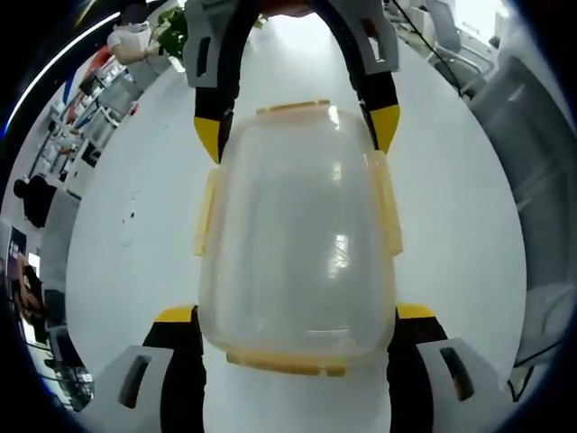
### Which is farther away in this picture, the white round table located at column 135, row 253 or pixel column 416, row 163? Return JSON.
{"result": "white round table located at column 135, row 253"}

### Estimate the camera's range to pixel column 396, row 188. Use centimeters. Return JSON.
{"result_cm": 16.7}

